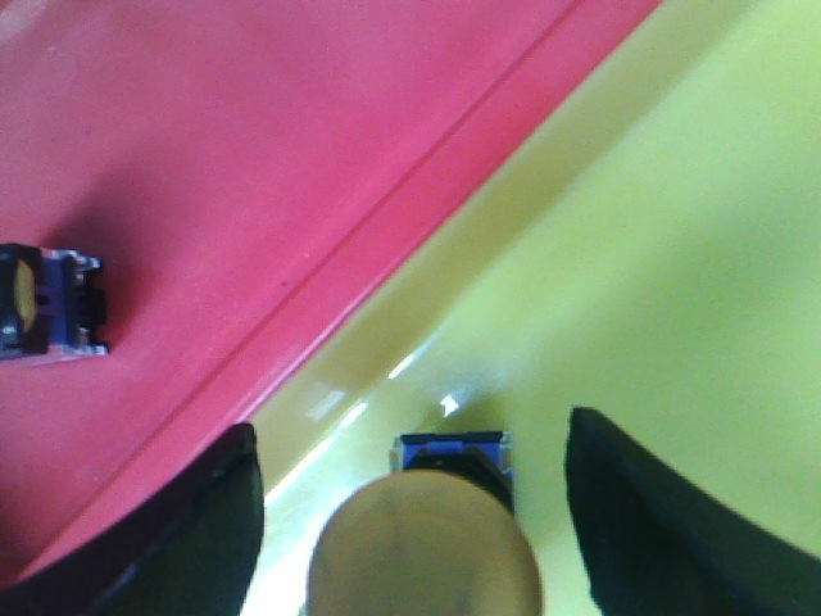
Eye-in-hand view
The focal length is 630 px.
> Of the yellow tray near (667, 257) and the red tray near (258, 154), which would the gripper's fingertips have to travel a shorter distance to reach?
the yellow tray
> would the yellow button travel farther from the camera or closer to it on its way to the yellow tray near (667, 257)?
farther
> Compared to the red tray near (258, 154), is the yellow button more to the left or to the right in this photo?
right
